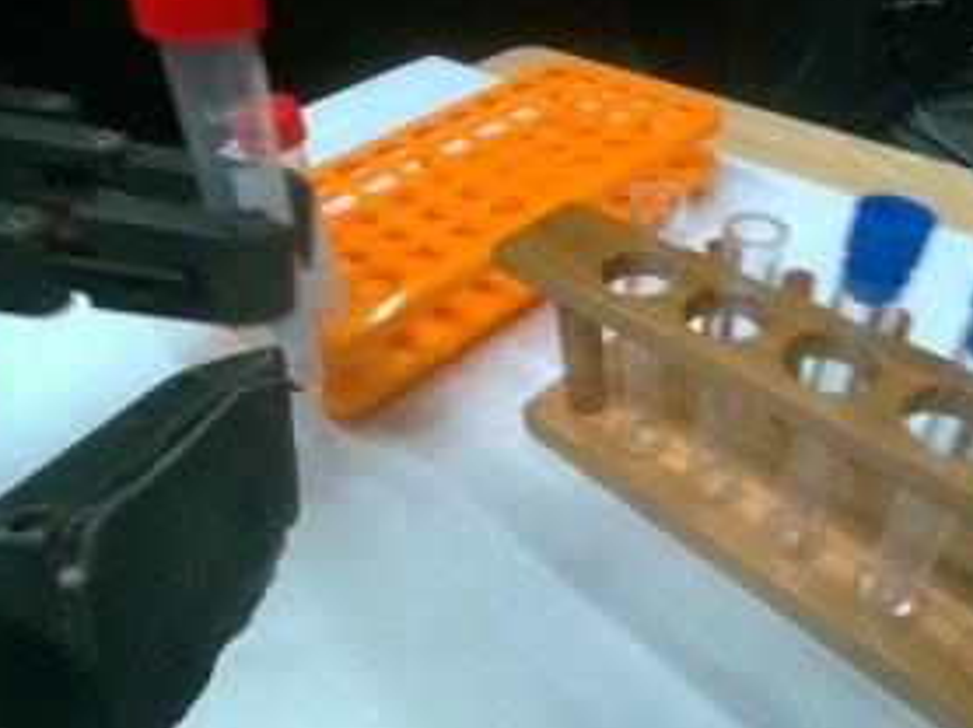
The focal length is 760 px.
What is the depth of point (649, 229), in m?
0.20
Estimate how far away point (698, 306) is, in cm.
20.7
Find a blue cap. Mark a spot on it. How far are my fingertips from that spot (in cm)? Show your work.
Where the fingertips would meet: at (647, 379), depth ≈ 11.2 cm
Blue cap: at (894, 222), depth ≈ 15.1 cm
Forward = object depth − fingertip depth = 15.1 − 11.2 = 3.9 cm
Right of the fingertips ≈ 5.2 cm
Down from the fingertips ≈ -2.9 cm
Straight-line distance = √(forward² + right² + down²) = √(3.9² + 5.2² + (-2.9)²) = 7.1 cm
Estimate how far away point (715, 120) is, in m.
0.38
